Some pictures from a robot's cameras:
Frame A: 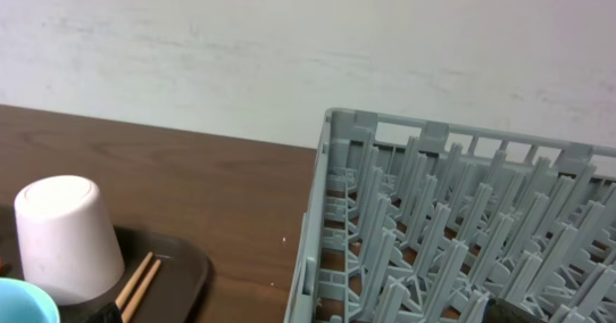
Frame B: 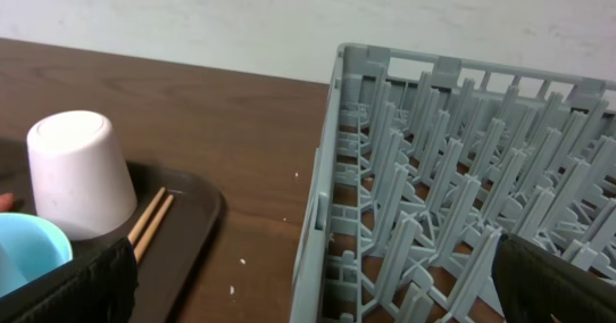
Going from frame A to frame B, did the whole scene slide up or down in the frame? up
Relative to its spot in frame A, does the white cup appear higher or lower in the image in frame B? higher
